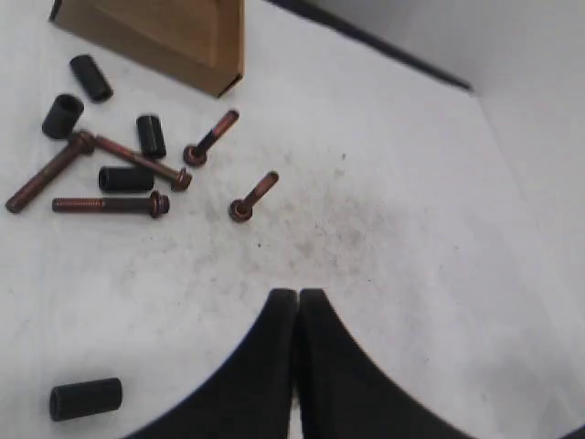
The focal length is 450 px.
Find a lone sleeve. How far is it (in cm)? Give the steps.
Pixel: (85, 398)
Opposite edges: (83, 382), (88, 415)
Apparent size = sqrt((88 - 83)**2 + (415 - 382)**2) = 33 px
Physical size ~ 1.7 cm
Depth = focal length * physical size / apparent size = 450 * 1.7 / 33 = 23.2 cm
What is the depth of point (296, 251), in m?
0.407
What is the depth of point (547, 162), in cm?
79.2
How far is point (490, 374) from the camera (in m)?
0.518
